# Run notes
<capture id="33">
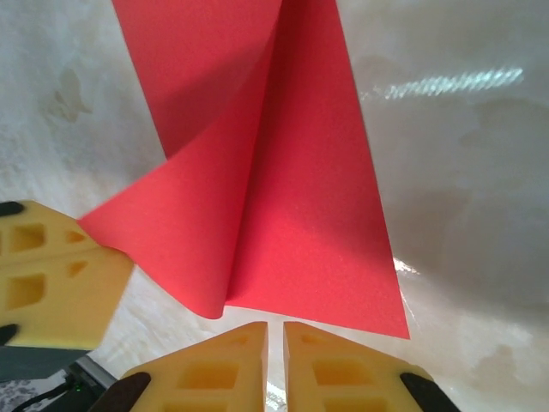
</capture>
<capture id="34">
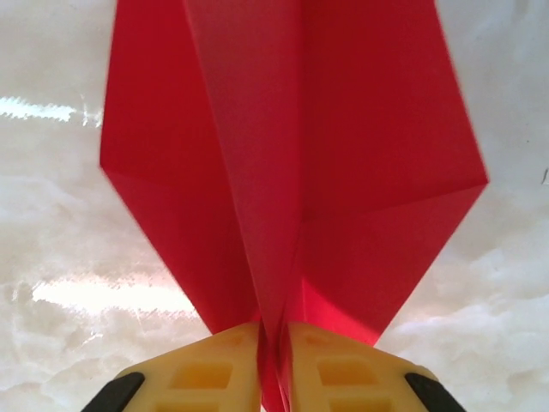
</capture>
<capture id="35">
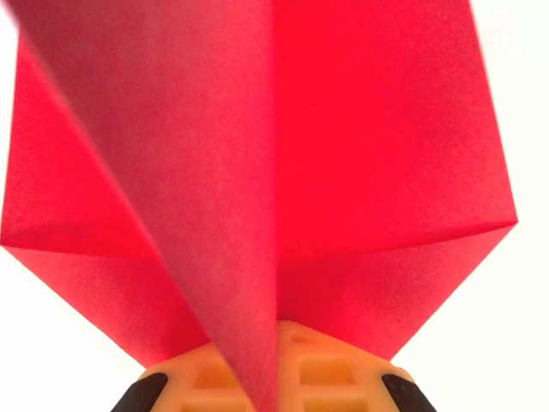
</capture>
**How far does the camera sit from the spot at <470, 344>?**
approximately 15.0 cm

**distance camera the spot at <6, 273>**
approximately 13.1 cm

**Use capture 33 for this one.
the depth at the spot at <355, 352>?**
approximately 7.1 cm

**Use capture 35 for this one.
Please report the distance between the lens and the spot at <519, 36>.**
approximately 11.6 cm

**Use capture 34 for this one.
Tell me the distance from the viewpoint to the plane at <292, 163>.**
approximately 9.8 cm

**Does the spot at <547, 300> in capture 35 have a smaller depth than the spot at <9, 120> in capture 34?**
no

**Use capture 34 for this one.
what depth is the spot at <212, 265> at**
approximately 10.6 cm

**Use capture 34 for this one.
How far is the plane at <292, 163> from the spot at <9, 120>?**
approximately 7.8 cm

